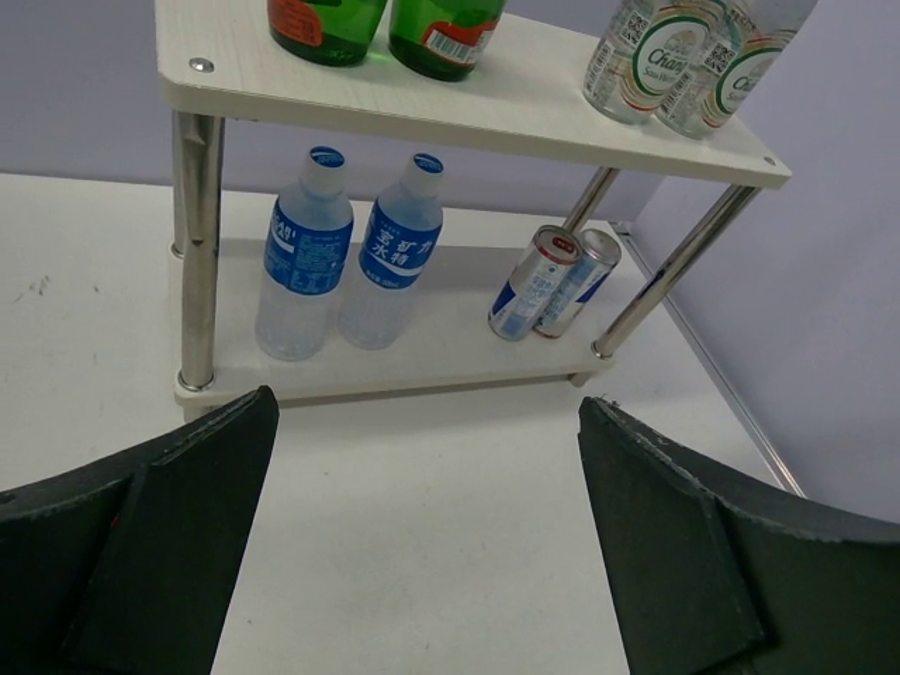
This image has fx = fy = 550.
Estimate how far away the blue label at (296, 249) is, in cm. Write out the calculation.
Real size ≈ 6.1 cm
Opposite edges: (267, 241), (343, 263)
Size in pixels = sqrt((343 - 267)^2 + (263 - 241)^2) = 79 px
Depth = focal length * real size / size in pixels = 550 * 6.1 / 79 = 42.5 cm
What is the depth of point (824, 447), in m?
0.776
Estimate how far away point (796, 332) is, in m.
0.802
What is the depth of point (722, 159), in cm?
44.5
